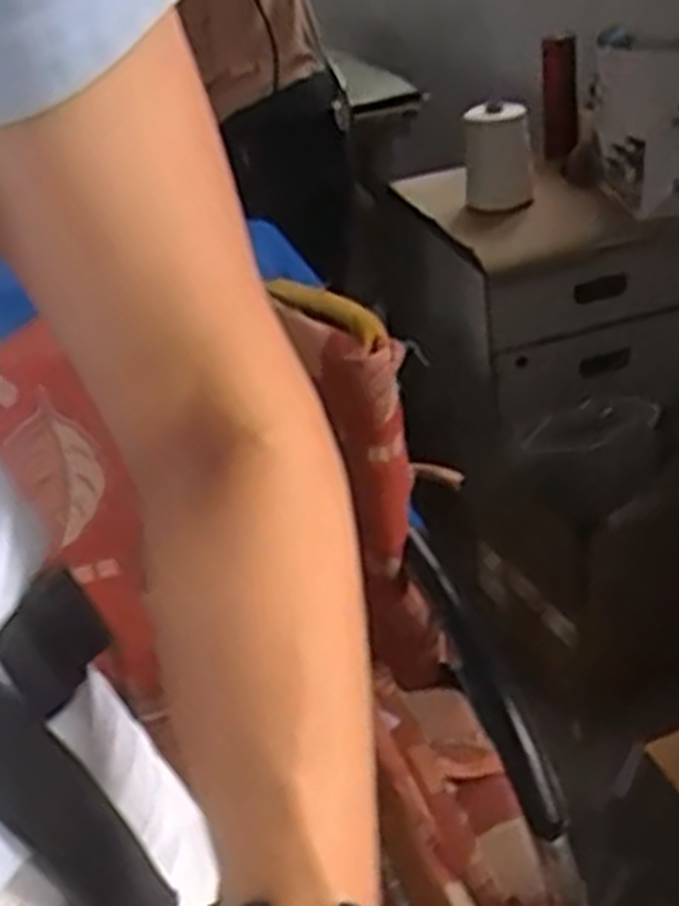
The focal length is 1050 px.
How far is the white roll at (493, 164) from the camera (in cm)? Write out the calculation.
Edge pixels: (496, 100), (500, 213)
Physical span ≈ 18.0 cm
Span in the image = √((500 − 496)² + (213 − 100)²) = 113 px
Depth = focal length × physical span / span in the image = 1050 × 18.0 / 113 = 167.3 cm
